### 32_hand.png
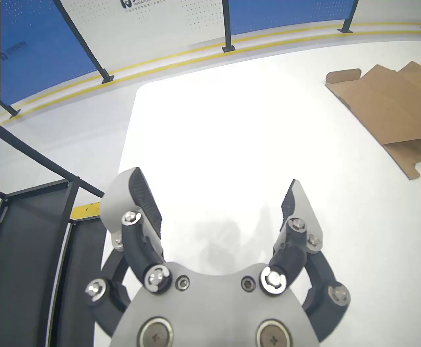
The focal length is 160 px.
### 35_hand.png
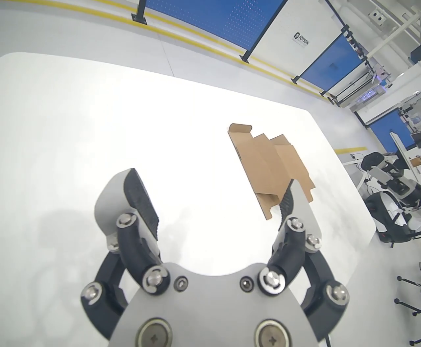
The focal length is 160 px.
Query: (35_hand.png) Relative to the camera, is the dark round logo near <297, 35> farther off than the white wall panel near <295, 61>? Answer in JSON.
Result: {"answer": false}
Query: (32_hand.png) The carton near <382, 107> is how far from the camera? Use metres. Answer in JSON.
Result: {"answer_m": 0.212}
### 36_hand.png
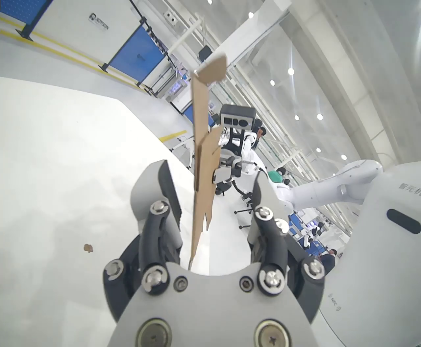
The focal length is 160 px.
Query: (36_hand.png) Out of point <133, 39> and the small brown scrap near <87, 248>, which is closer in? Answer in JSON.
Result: {"answer": "small brown scrap near <87, 248>"}
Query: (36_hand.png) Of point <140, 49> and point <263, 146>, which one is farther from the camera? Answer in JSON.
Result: {"answer": "point <263, 146>"}
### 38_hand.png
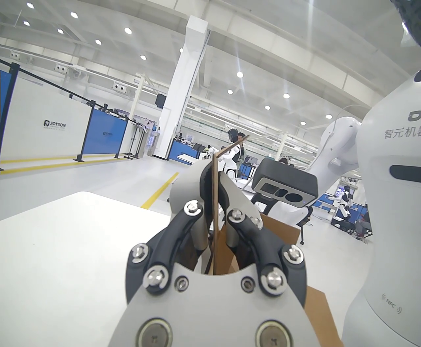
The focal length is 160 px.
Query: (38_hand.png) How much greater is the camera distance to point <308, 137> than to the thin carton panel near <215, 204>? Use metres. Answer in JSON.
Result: {"answer_m": 6.067}
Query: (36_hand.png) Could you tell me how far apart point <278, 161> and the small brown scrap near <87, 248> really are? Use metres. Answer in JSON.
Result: {"answer_m": 6.854}
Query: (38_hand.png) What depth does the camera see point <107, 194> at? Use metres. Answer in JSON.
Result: {"answer_m": 2.076}
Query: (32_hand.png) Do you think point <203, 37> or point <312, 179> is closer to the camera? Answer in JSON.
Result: {"answer": "point <312, 179>"}
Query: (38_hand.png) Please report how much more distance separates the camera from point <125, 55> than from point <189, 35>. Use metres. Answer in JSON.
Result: {"answer_m": 1.186}
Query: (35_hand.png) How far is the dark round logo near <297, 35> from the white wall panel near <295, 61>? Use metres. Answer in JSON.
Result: {"answer_m": 0.490}
